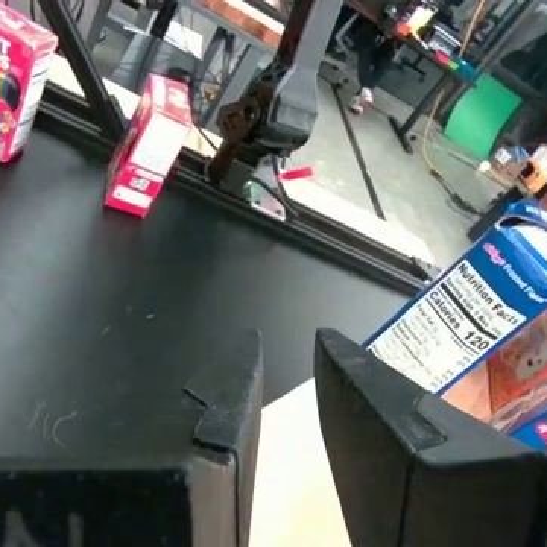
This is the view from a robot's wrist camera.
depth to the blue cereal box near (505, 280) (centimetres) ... 19.5
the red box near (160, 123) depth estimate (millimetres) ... 448
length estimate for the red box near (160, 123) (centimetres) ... 13.7
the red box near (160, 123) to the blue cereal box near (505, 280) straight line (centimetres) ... 34.0
